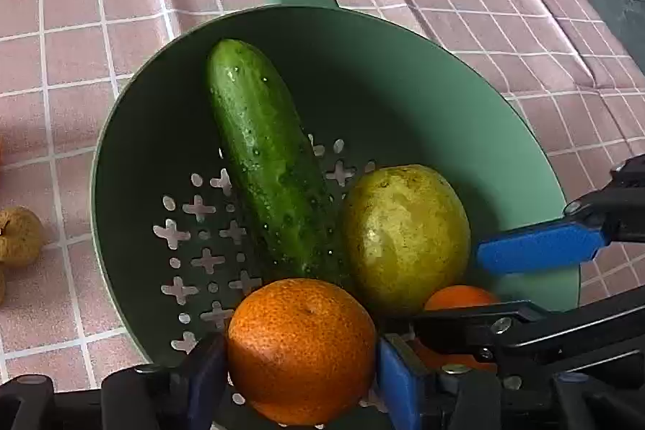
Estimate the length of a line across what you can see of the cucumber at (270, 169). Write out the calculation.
True size ≈ 3.4 cm
Endpoints: (234, 184), (314, 153)
Size in the image = √((314 - 234)² + (184 - 153)²) = 86 px
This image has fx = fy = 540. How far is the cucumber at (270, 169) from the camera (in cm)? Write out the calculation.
Depth = focal length × true size / size in the image = 540 × 3.4 / 86 = 21.3 cm
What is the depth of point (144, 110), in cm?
19.2
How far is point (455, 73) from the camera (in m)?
0.241
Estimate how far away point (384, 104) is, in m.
0.264
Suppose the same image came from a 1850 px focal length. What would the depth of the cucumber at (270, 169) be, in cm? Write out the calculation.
Depth = focal length × true size / size in the image = 1850 × 3.4 / 86 = 73.1 cm
